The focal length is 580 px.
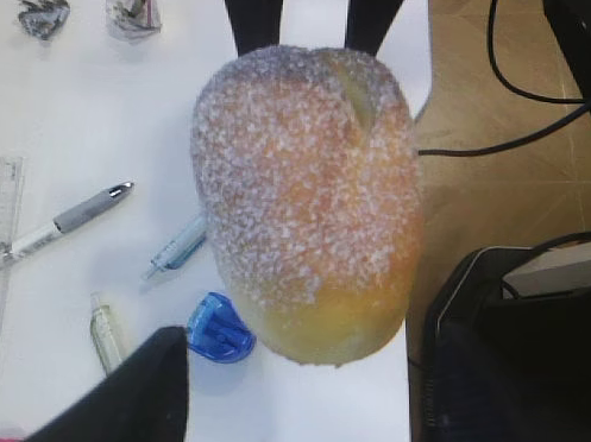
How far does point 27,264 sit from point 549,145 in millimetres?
1017

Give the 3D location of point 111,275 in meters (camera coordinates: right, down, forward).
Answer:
(-0.119, 0.035, 0.380)

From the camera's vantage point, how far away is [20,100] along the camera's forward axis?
0.434 meters

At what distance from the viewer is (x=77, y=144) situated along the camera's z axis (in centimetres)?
41.6

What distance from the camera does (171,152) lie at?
0.407 meters

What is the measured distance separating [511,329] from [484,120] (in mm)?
553

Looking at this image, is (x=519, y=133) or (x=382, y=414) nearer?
(x=382, y=414)

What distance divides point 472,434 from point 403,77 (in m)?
0.347

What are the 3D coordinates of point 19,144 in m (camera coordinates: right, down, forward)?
(-0.197, -0.055, 0.421)

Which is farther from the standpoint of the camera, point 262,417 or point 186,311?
point 186,311

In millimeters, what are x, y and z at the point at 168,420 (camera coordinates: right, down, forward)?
(-22, 34, 101)

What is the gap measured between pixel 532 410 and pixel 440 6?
4.295 feet

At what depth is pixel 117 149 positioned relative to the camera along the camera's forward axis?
41.2 cm

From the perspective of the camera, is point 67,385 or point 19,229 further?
point 19,229

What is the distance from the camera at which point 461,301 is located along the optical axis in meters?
0.943

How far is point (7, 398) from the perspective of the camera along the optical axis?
0.360 meters

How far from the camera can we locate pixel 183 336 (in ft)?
0.377

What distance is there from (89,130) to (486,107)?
938 millimetres

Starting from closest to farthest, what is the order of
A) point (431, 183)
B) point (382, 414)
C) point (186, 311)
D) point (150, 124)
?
point (382, 414) → point (186, 311) → point (150, 124) → point (431, 183)

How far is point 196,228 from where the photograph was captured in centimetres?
37.6

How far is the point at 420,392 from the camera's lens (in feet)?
3.274

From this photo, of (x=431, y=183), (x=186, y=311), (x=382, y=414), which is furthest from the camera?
(x=431, y=183)

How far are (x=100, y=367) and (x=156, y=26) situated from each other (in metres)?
0.248
